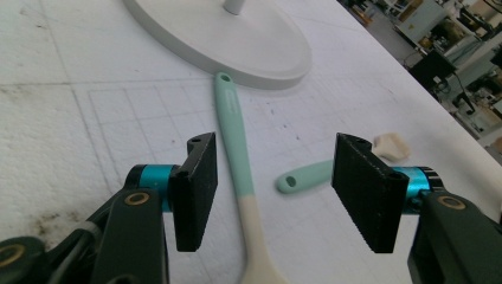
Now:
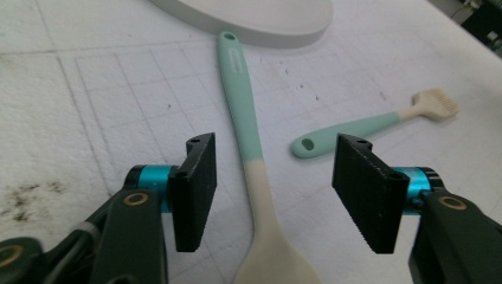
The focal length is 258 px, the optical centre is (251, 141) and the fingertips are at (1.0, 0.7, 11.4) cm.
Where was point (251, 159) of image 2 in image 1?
[244, 193]
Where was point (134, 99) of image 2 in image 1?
[142, 134]
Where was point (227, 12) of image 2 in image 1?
[224, 55]
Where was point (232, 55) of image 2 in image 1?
[228, 96]
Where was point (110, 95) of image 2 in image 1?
[121, 129]
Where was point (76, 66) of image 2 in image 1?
[89, 99]
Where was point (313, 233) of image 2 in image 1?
[294, 261]
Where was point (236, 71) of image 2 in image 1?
[231, 111]
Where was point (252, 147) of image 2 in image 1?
[245, 181]
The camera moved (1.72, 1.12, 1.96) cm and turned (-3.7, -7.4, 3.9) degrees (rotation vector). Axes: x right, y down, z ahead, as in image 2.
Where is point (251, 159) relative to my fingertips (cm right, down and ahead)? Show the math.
Same point in image 1: (244, 193)
Lens distortion: small
Corrected for the turn = (244, 193) rotated by (3.7, 7.4, -3.9) degrees = (280, 175)
Disparity in x = 280 - 251 = 29 px
Pixels from centre = 280 - 251 = 29 px
Depth = (focal length * move right - pixels from centre * move ahead) / disparity = (258 * 1.72 - 29 * 1.96) / 29 = (443.76 - 56.84) / 29 = 386.92 / 29 = 13.3 cm
Right of the camera = (x - centre x) * depth / focal length = (251 - 251) * 13.3 / 258 = 0.0 cm
Down from the camera = (y - centre y) * depth / focal length = (159 - 141) * 13.3 / 258 = 0.9 cm
Offset = (right, down, depth) - fingertips = (0.0, 0.9, 13.3) - (1.0, 0.7, 11.4) = (-1.0, 0.2, 1.9) cm
Would closing now pinch that exact spot? no
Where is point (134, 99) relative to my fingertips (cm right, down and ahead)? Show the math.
Same point in image 1: (142, 134)
Lens distortion: small
Corrected for the turn = (142, 134) rotated by (3.7, 7.4, -3.9) degrees = (178, 124)
Disparity in x = 178 - 134 = 44 px
Pixels from centre = 178 - 251 = -73 px
Depth = (focal length * move right - pixels from centre * move ahead) / disparity = (258 * 1.72 - (-73) * 1.96) / 44 = (443.76 - (-143.08)) / 44 = 586.84 / 44 = 13.3 cm
Right of the camera = (x - centre x) * depth / focal length = (134 - 251) * 13.3 / 258 = -6.0 cm
Down from the camera = (y - centre y) * depth / focal length = (99 - 141) * 13.3 / 258 = -2.2 cm
Offset = (right, down, depth) - fingertips = (-6.0, -2.2, 13.3) - (1.0, 0.7, 11.4) = (-7.0, -2.9, 1.9) cm
Would closing now pinch that exact spot? no
